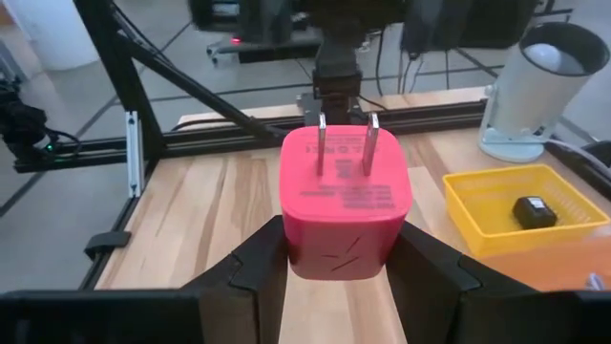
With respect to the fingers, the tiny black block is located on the right.
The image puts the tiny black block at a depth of 39.9 cm.
